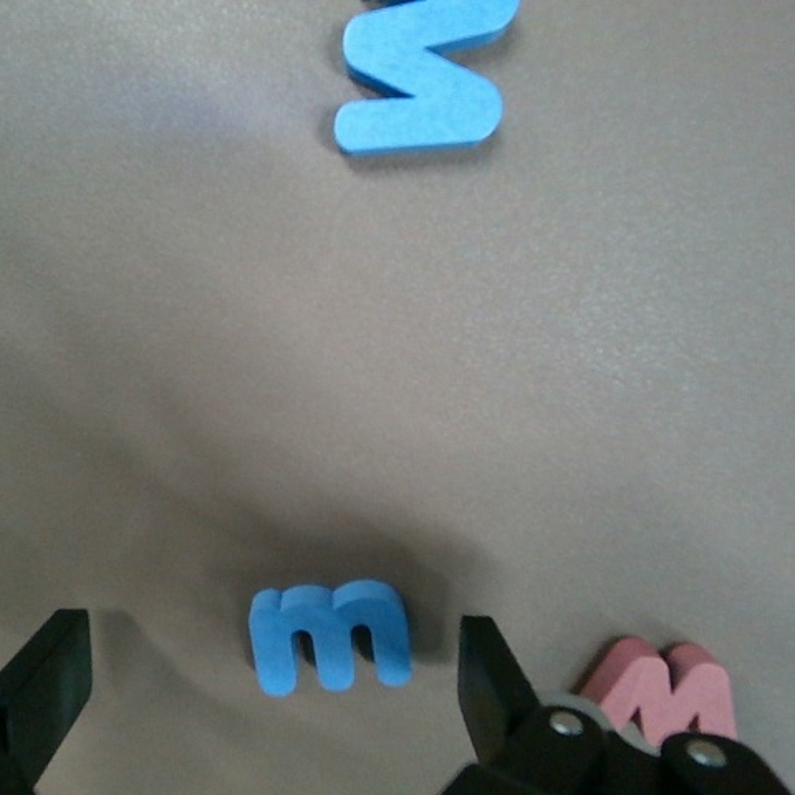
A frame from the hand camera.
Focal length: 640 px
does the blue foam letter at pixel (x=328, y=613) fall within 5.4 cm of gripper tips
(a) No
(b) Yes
b

